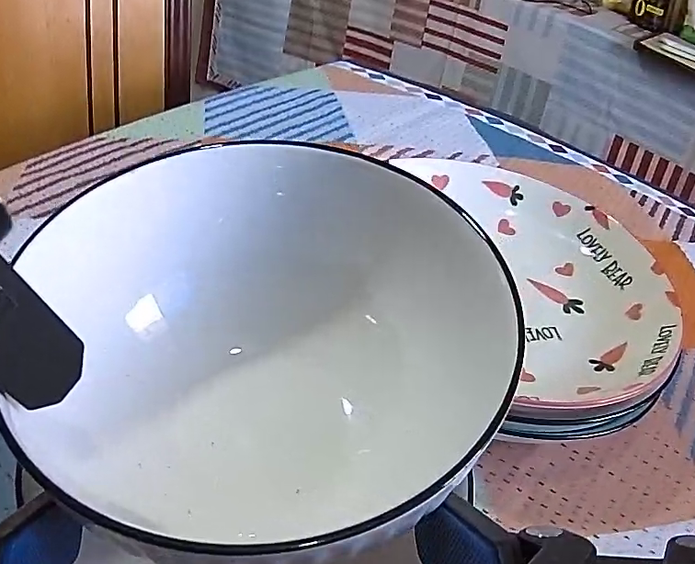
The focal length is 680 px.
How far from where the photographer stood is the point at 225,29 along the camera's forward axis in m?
1.669

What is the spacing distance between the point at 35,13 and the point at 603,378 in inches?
23.46

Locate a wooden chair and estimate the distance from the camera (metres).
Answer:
(17,10), 0.572 metres

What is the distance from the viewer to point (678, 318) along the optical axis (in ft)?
1.009

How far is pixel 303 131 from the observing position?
54.3 centimetres

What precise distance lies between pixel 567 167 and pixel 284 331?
0.485m

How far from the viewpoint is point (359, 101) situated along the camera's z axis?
62.0 centimetres

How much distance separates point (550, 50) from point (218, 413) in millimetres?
1282

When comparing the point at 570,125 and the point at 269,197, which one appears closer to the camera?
the point at 269,197

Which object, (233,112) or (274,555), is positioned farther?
(233,112)

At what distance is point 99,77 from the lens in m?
0.669

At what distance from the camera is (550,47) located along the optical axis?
124.9cm

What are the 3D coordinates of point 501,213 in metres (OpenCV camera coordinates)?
(0.092, -0.041, 0.399)

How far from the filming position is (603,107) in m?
1.238

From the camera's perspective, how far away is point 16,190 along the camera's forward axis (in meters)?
0.405

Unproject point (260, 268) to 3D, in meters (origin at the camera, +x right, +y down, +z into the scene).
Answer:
(-0.021, -0.003, 0.166)

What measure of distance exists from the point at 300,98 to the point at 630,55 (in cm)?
84.6

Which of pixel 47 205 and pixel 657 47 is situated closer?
pixel 47 205
